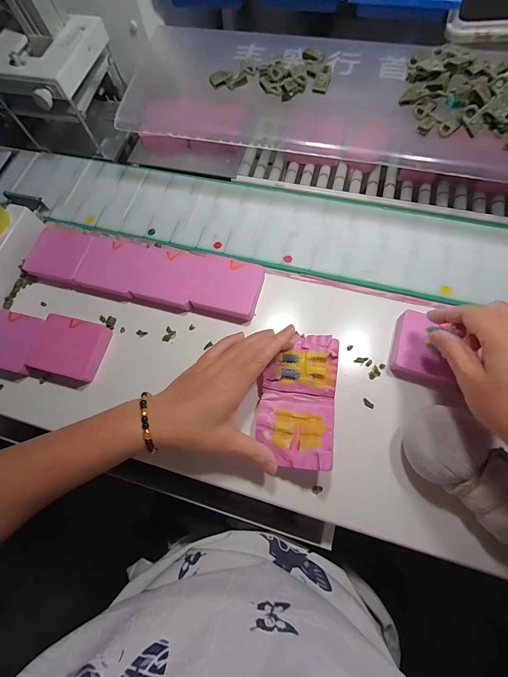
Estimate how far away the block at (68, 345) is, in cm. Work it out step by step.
Edges: (37, 336), (102, 359)
Real size ~ 8.2 cm
Apparent size = sqrt((102 - 37)**2 + (359 - 336)**2) = 69 px
Focal length ~ 300 px
Depth = focal length * real size / apparent size = 300 * 8.2 / 69 = 35.7 cm
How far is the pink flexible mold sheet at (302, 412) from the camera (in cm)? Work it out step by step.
Edges: (298, 335), (290, 468)
Real size ~ 13.7 cm
Apparent size = sqrt((298 - 290)**2 + (468 - 335)**2) = 133 px
Depth = focal length * real size / apparent size = 300 * 13.7 / 133 = 30.9 cm
